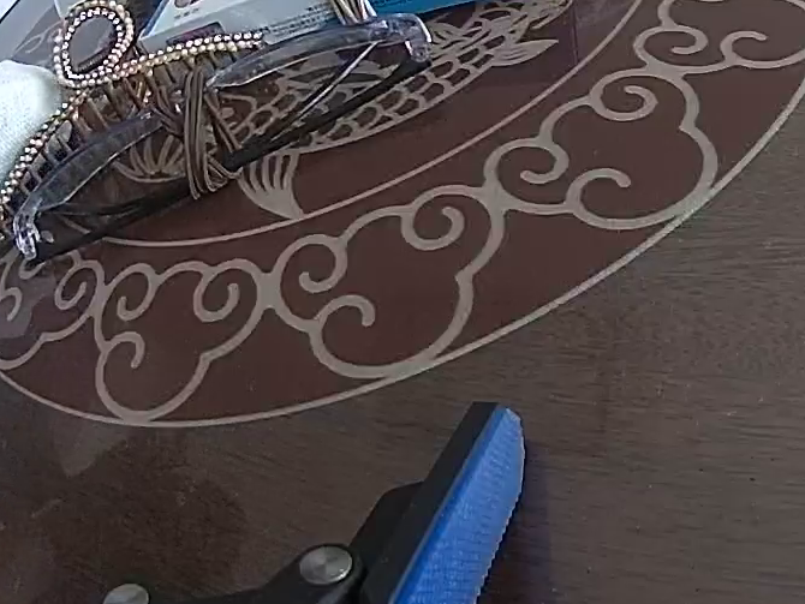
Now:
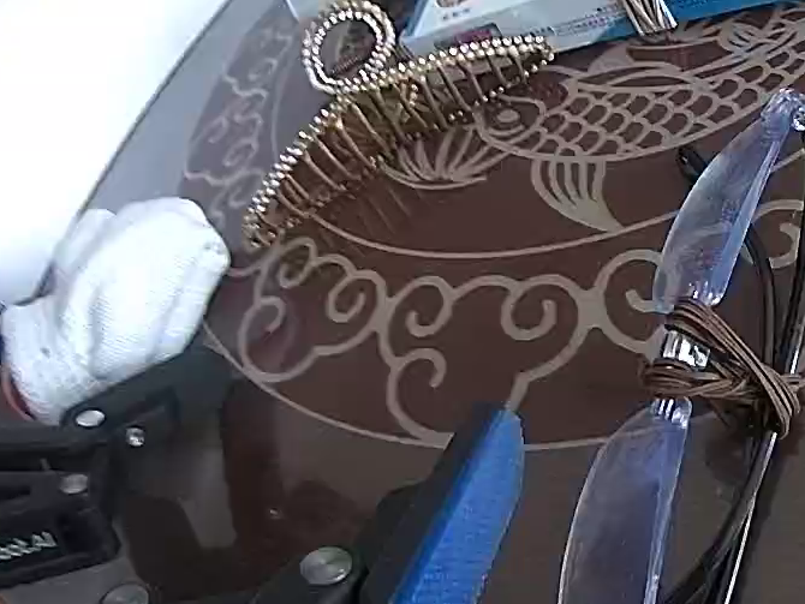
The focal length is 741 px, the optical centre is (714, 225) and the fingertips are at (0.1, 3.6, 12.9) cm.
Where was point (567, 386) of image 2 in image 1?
[242, 364]
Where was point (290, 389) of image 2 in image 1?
[19, 374]
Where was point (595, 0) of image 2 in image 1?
out of view
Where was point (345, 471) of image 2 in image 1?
[66, 452]
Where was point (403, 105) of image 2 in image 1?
[135, 101]
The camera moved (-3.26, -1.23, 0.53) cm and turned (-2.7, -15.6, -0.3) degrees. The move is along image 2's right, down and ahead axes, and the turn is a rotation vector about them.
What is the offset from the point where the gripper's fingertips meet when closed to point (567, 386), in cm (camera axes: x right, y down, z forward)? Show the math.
Same point in image 1: (242, 364)
Lens distortion: too large to triangulate
Estimated depth ≈ 16.1 cm
Right of the camera = (x - centre x) * depth / focal length = (567 - 714) * 16.1 / 741 = -3.2 cm
Down from the camera = (y - centre y) * depth / focal length = (386 - 225) * 16.1 / 741 = 3.5 cm
From the fingertips = (right, down, depth) - fingertips = (-3.2, 3.5, 16.1) - (0.1, 3.6, 12.9) = (-3.3, -0.1, 3.2) cm
Between the fingers? no
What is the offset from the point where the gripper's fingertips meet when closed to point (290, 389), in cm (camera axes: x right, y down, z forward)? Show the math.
Same point in image 1: (19, 374)
Lens distortion: too large to triangulate
Estimated depth ≈ 17.7 cm
Right of the camera ≈ -11.7 cm
Down from the camera ≈ 4.5 cm
From the fingertips = (right, down, depth) - fingertips = (-11.7, 4.5, 17.7) - (0.1, 3.6, 12.9) = (-11.8, 0.9, 4.8) cm
Between the fingers? no
